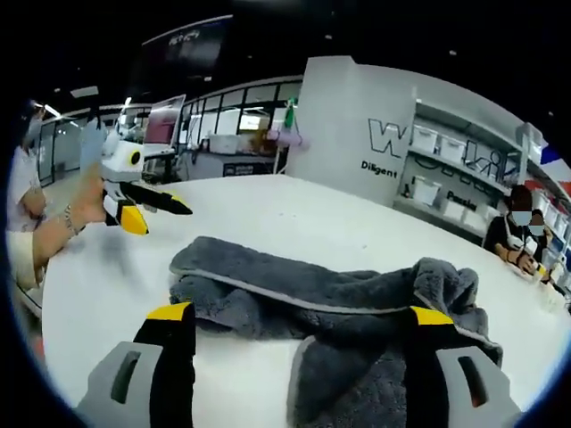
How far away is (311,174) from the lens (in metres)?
2.810

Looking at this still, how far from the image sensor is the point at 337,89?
2.254 m

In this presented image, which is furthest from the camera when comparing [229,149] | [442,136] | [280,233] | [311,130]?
[311,130]

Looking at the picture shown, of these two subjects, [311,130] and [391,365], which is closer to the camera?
[391,365]

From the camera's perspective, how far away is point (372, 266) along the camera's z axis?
13.45 inches

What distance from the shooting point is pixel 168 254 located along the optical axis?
0.252m

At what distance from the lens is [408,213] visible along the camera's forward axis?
7.261ft

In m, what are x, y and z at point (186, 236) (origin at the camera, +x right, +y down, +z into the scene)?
(-0.206, 0.024, 0.314)

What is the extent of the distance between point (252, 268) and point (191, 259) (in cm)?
7.4

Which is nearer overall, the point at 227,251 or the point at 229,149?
the point at 227,251

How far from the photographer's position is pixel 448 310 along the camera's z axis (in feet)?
0.408

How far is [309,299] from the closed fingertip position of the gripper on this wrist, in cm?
6.9

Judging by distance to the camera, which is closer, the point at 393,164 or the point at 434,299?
the point at 434,299

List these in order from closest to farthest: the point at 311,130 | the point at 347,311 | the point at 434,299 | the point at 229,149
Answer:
the point at 434,299
the point at 347,311
the point at 229,149
the point at 311,130

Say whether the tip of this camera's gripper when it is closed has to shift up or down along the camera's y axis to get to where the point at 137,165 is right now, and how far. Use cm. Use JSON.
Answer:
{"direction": "up", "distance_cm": 15.2}

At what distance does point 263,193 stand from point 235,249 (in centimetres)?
49.0

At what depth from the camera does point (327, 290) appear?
0.213 meters

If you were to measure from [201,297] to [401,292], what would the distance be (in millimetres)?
223

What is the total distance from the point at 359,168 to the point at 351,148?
312 millimetres

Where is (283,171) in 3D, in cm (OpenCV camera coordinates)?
(-21.3, -84.2, 298.1)

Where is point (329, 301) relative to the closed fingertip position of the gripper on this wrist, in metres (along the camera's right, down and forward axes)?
(0.026, 0.032, 0.070)

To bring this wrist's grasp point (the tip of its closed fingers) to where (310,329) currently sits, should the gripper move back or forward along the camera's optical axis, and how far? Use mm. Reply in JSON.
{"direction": "forward", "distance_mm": 54}

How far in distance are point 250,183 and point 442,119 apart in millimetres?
2347

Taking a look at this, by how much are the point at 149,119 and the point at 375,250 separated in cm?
116.1

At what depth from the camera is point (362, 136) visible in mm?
2360

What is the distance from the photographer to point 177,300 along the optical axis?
14.7 centimetres

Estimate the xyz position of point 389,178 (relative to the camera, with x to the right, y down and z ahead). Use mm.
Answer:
(1272, -617, 2330)
